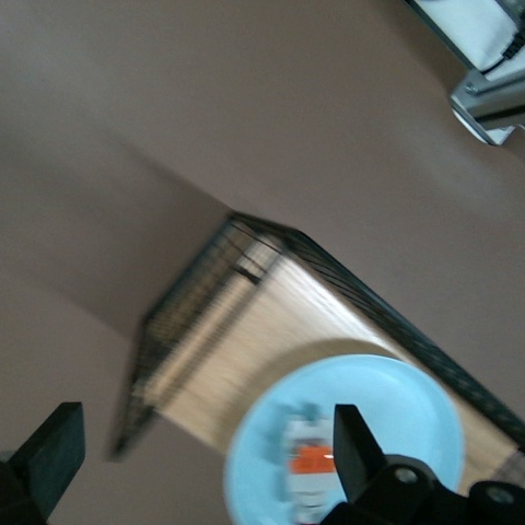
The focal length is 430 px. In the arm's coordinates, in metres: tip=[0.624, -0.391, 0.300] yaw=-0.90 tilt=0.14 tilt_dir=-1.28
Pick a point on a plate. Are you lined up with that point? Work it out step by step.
Plate: pixel (410, 415)
Spot straight below the gripper: (195, 328)
Error right in the picture ≈ 0.159 m
Error up in the picture ≈ -0.074 m
Picture right, in the arm's axes = (cos(yaw), sin(yaw)) = (cos(-0.90), sin(-0.90)) = (0.622, -0.783)
Picture up, in the arm's axes = (-sin(yaw), cos(yaw)) = (0.783, 0.622)
Move = error right · picture right + error up · picture up = 0.159 · (0.622, -0.783) + (-0.074) · (0.783, 0.622) = (0.041, -0.171) m
Target = tip + move = (0.624, -0.391) + (0.041, -0.171) = (0.665, -0.562) m
Length of the move = √(0.041² + (-0.171)²) = 0.176 m
Lined up (within 0.02 m)? 0.176 ≥ 0.02, so no
